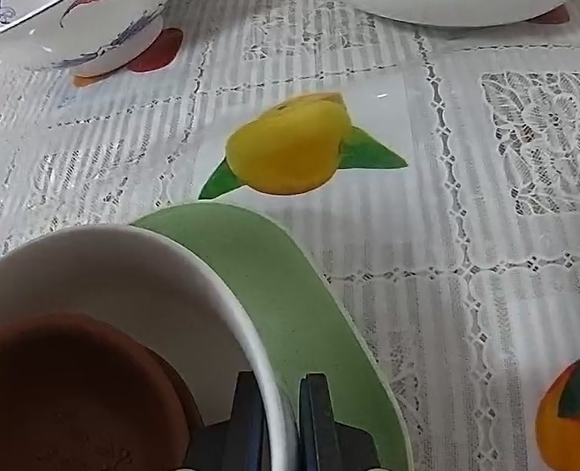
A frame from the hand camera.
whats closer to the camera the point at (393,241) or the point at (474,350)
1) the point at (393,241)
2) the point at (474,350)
2)
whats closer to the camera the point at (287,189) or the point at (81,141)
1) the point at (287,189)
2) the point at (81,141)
1)
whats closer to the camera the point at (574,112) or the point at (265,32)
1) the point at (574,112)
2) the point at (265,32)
1)
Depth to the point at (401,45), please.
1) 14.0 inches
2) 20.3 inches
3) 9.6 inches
3)
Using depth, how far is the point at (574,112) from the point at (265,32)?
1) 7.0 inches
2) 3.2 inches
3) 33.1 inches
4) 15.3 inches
1)
